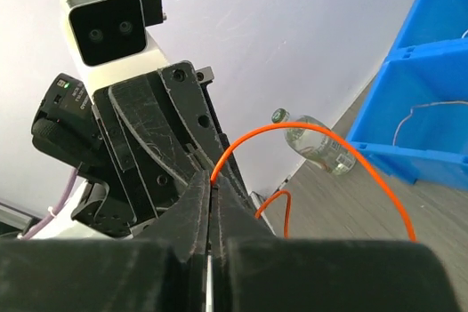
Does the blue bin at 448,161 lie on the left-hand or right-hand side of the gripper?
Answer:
right
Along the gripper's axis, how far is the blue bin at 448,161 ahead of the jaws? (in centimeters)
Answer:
12.7cm
